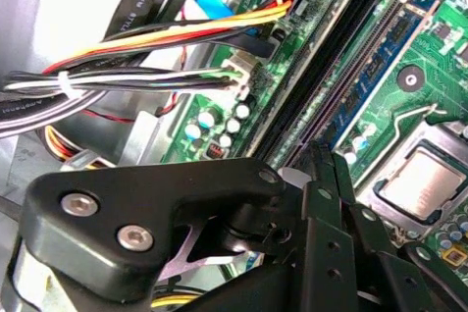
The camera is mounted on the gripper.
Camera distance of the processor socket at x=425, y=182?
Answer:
19.4 cm
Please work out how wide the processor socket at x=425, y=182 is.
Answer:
3.2 cm
